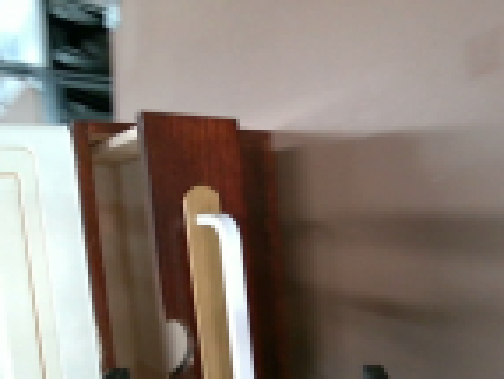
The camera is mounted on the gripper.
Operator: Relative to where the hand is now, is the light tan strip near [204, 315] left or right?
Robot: Left.
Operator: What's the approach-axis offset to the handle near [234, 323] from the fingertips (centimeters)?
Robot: Around 9.4 centimetres.
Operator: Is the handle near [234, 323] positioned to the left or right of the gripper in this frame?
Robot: Left.
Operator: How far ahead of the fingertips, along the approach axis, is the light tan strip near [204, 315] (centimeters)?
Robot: Around 10.9 centimetres.
